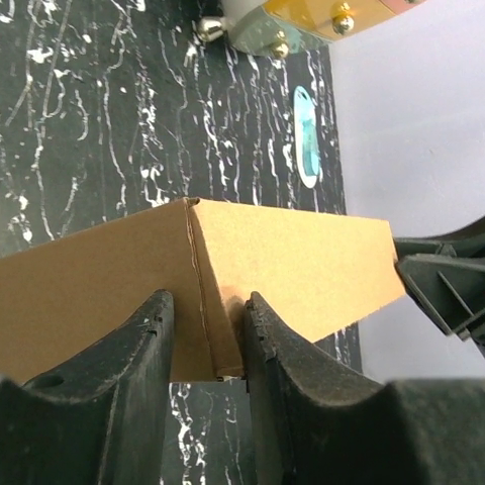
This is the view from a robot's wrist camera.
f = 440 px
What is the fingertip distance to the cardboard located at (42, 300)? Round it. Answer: About 3 inches straight-line.
